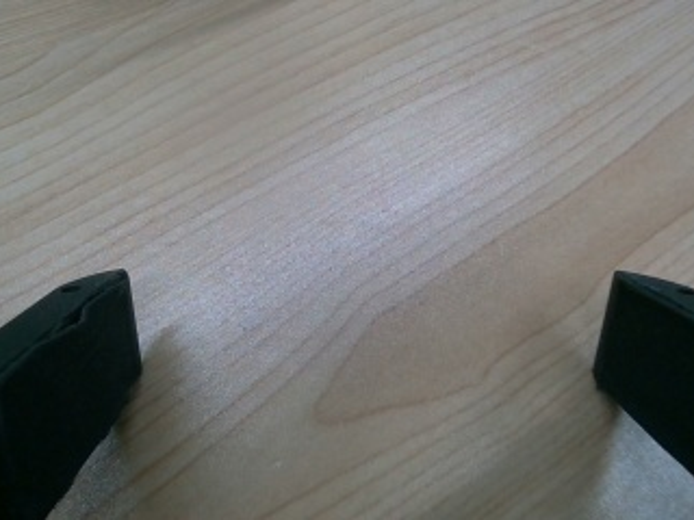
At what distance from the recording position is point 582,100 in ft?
0.437

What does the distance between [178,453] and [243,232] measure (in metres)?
0.049

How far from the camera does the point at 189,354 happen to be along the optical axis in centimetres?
9.5

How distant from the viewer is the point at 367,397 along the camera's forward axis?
0.094m

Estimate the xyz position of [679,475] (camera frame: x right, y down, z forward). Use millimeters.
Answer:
(62, 40, 92)

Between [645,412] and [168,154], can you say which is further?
[168,154]

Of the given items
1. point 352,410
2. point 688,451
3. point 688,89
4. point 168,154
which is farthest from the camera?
point 688,89

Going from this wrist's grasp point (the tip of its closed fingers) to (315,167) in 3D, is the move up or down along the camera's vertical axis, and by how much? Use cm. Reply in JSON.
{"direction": "up", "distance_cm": 3.0}

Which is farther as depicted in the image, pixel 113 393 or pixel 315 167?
pixel 315 167

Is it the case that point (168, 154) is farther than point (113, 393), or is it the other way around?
point (168, 154)

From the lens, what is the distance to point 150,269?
10.3cm

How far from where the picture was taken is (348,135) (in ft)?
0.403

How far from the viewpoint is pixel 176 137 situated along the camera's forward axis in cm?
12.0

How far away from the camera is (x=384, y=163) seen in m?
0.120

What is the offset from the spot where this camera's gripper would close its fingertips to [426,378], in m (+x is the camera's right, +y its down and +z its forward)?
(0.013, 0.018, -0.016)

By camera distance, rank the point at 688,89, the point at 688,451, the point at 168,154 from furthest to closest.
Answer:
the point at 688,89 > the point at 168,154 > the point at 688,451

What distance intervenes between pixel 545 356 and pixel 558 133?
6.2cm

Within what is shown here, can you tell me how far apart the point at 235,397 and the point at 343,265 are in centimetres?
3.7

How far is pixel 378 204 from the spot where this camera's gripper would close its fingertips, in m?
0.020

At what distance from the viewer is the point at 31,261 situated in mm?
102

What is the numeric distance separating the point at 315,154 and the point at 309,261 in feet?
0.099

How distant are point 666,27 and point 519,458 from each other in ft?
0.457

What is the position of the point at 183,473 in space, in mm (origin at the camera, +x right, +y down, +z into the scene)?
(-31, 40, 86)

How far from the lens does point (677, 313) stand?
7.1 cm

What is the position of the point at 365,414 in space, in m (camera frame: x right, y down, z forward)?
(0.003, 0.030, 0.093)

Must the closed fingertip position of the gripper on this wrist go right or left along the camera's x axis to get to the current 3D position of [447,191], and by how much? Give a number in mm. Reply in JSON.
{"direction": "right", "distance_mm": 21}
